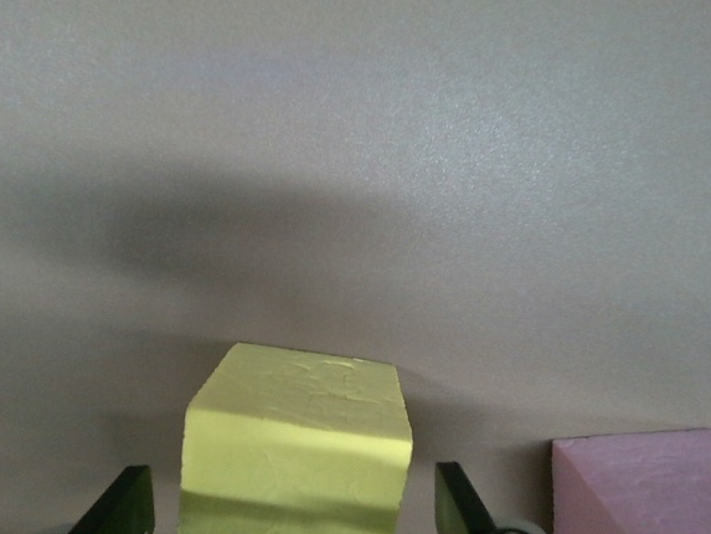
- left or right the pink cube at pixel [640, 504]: Right
